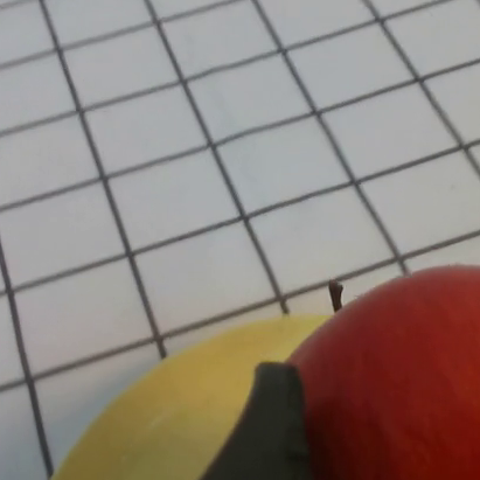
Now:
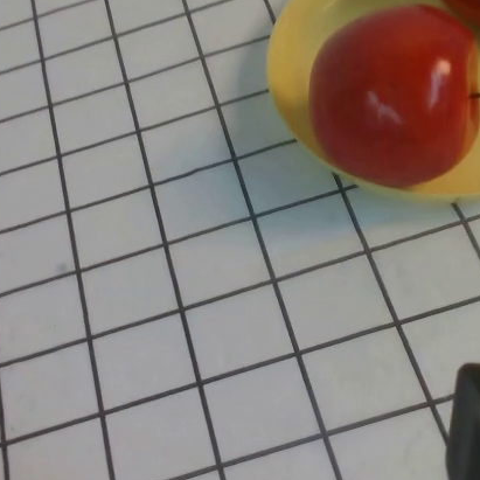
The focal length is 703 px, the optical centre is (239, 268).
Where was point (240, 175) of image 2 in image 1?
out of view
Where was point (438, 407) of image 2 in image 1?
out of view
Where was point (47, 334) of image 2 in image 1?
out of view
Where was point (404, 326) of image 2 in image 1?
out of view
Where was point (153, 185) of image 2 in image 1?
out of view
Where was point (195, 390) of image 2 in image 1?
out of view
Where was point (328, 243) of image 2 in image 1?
out of view
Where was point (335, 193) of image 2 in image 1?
out of view
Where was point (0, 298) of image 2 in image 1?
out of view
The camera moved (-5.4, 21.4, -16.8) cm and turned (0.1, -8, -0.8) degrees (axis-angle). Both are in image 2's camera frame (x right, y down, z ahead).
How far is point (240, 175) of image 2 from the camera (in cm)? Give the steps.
In image 1: out of view, so can't triangulate
Depth ≈ 37.4 cm
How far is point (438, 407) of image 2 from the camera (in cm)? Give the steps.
In image 1: out of view, so can't triangulate
Depth ≈ 29.7 cm
